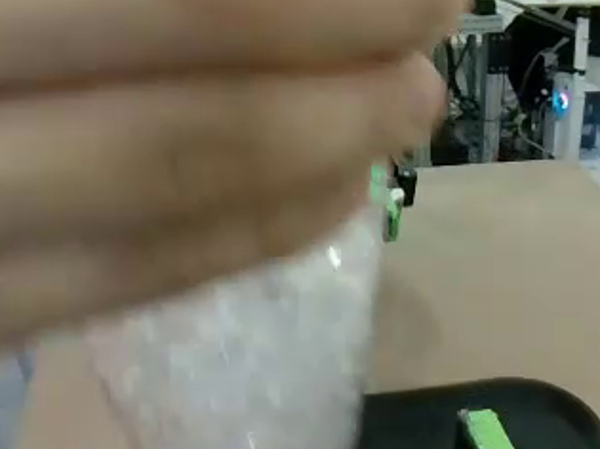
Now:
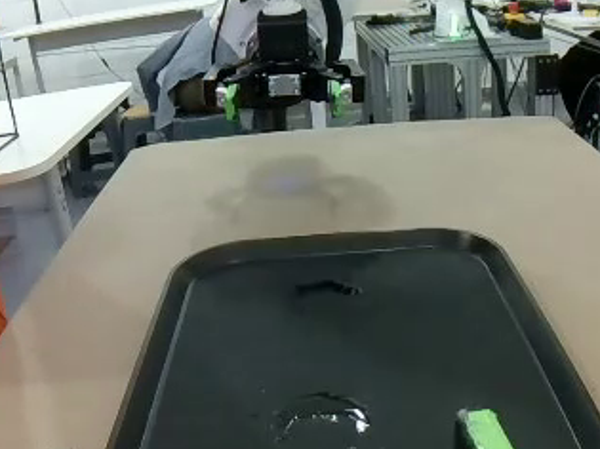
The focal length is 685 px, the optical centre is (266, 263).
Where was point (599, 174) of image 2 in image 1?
out of view
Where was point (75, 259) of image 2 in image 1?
[50, 419]
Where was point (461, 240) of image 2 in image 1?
[538, 397]
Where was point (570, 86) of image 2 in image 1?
[518, 60]
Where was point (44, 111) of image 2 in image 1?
out of view
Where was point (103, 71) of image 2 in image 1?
hidden
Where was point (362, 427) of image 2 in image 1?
out of view
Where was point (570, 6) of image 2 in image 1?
out of view
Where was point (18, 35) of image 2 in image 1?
out of view
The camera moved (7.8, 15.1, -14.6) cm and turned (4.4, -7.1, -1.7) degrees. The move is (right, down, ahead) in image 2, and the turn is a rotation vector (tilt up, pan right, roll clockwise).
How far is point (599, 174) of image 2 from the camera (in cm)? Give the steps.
Match in image 1: out of view, so can't triangulate
Depth by eye ~ 69.9 cm
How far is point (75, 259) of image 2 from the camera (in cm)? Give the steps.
Match in image 1: (50, 419)
Lens distortion: too large to triangulate
Depth by eye ~ 62.7 cm
